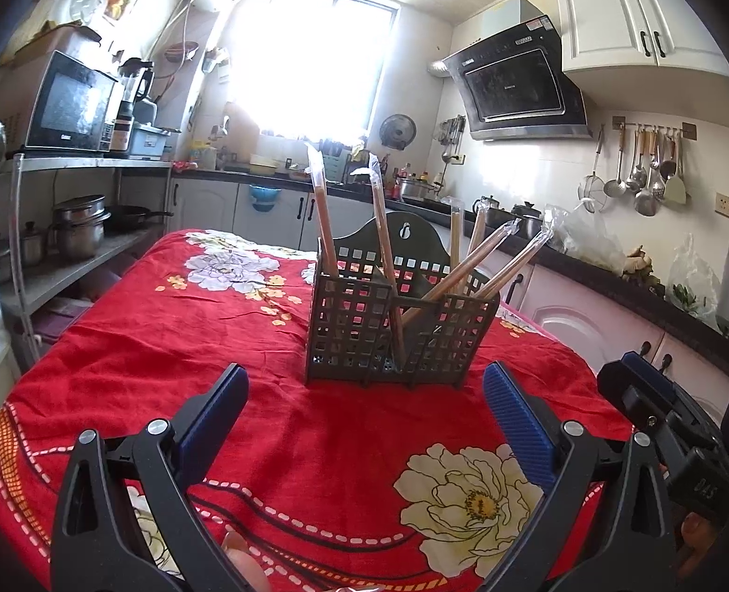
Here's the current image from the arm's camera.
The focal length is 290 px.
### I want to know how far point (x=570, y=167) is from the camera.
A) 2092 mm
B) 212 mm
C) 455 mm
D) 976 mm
D

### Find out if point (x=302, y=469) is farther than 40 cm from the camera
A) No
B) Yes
A

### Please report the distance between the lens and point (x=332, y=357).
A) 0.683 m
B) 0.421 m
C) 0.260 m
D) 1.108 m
C

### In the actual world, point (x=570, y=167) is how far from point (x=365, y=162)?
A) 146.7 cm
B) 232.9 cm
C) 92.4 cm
A

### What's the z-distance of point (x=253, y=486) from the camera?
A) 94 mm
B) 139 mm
B

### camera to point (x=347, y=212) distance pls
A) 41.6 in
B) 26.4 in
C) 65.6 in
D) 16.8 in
C

